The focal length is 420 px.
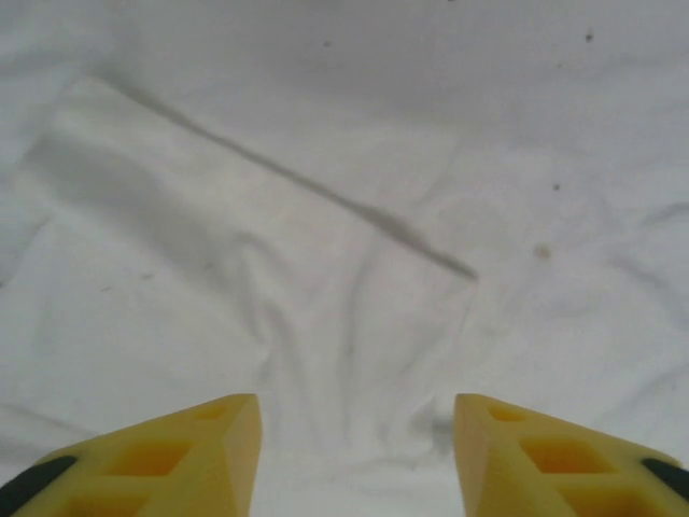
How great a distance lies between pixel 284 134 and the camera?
175mm

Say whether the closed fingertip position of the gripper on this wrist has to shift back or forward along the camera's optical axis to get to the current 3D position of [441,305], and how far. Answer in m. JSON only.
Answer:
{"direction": "forward", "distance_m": 0.092}

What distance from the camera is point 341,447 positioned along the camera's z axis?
0.656 feet

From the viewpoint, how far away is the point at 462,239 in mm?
179

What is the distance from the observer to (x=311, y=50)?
0.551ft

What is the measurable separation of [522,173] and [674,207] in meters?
0.064

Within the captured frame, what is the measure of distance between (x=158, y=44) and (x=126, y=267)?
3.77 inches

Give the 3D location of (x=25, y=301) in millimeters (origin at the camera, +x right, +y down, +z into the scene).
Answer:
(-151, 19, 194)

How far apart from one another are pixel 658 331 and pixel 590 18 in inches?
5.21

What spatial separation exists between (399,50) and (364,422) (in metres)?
0.163

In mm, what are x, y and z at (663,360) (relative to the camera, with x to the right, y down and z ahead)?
(138, 45, 184)

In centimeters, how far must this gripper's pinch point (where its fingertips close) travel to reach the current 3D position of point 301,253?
10.1

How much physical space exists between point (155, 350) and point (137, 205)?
6.7cm

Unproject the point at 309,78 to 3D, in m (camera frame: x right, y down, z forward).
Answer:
(-0.016, -0.073, 0.170)

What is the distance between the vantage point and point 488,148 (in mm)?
171

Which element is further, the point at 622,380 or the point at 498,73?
the point at 622,380

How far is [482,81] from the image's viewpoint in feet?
0.548

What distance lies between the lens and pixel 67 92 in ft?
0.577

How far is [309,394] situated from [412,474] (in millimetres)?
63

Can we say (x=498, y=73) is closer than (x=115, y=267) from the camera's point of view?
Yes

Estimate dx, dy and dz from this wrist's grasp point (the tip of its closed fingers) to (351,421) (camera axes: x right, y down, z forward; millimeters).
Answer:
(-1, 41, 104)

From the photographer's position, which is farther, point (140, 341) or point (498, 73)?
point (140, 341)

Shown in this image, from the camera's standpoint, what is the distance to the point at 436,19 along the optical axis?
16.4 cm

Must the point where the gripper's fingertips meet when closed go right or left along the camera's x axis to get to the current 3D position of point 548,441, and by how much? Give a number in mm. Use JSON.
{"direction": "right", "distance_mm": 32}

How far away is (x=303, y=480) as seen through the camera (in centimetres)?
20.4
